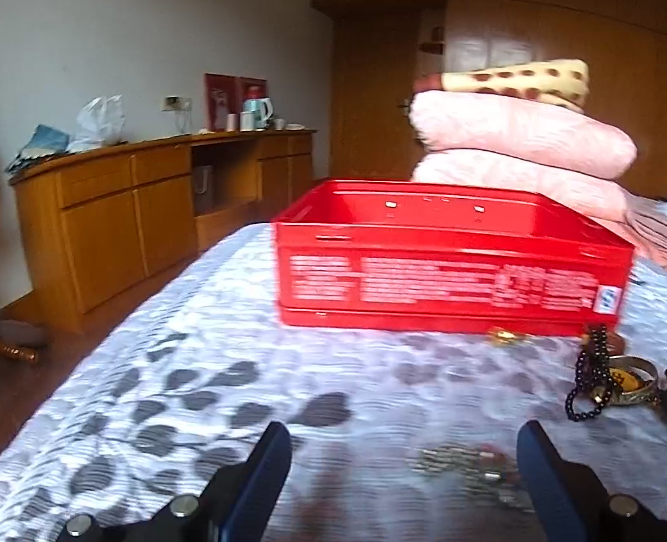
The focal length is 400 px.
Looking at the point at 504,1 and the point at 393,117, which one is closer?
the point at 504,1

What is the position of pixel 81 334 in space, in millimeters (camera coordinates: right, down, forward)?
(-1045, 207, 1362)

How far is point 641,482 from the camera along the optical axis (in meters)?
0.106

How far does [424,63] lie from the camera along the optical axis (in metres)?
3.385

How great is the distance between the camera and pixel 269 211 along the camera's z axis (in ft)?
8.430

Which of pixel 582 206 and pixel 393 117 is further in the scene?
pixel 393 117

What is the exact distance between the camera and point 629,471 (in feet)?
0.371

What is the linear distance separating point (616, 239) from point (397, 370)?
190mm

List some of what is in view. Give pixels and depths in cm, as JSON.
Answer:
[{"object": "open red tin", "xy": [448, 267], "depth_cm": 22.6}, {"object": "small metal trinket", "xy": [471, 464], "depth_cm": 13.4}, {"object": "wooden sideboard", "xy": [146, 217], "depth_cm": 161.0}]

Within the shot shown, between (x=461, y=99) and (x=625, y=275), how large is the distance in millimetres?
943

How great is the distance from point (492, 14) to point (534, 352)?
12.173 feet

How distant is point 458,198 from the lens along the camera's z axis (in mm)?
426

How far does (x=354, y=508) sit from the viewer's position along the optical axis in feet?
0.391

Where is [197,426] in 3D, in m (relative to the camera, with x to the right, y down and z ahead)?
(-0.064, 0.067, 0.162)

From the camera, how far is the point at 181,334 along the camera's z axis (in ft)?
0.816

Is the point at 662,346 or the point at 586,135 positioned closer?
the point at 662,346

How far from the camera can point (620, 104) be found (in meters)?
2.561

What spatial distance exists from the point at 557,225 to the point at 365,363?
266 millimetres
